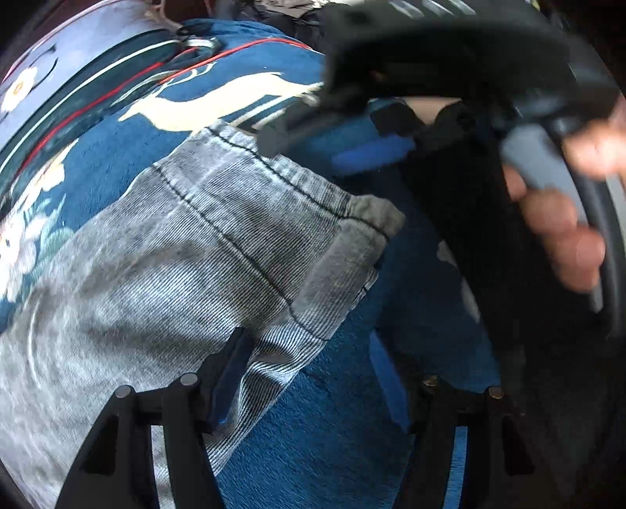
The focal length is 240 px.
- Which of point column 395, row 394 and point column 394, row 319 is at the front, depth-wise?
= point column 395, row 394
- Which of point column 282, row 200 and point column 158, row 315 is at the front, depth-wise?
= point column 158, row 315
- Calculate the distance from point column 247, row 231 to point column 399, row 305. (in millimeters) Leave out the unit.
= 94
